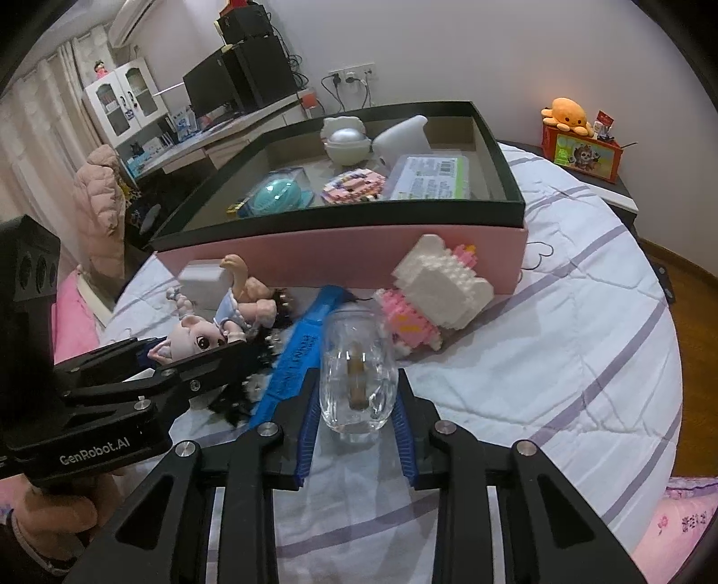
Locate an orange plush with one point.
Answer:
(568, 115)

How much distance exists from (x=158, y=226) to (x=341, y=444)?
1.989 metres

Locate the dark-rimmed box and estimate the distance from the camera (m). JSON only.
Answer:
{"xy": [341, 216], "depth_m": 0.132}

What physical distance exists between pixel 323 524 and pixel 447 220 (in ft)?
0.482

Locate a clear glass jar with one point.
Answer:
[359, 395]

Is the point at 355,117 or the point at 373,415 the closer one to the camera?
the point at 373,415

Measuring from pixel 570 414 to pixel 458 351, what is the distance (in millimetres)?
66

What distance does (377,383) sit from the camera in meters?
0.098

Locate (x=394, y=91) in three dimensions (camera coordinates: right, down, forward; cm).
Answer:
(18.4, -97.8, 96.0)

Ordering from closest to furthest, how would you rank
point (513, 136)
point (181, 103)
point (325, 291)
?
point (325, 291) → point (513, 136) → point (181, 103)

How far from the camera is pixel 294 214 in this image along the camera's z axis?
13.8cm

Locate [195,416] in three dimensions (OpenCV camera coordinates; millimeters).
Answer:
(-97, 66, 141)

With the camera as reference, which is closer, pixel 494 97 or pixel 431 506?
pixel 431 506

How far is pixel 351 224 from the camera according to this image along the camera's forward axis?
0.134m

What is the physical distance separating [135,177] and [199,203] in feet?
7.200

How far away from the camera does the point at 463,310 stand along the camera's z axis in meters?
0.115

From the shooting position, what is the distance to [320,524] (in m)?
0.092

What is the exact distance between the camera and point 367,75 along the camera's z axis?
935 millimetres

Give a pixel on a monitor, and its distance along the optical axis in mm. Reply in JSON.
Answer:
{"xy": [211, 90], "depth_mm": 1074}

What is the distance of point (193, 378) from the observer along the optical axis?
0.109 metres

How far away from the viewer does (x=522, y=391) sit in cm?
10.6
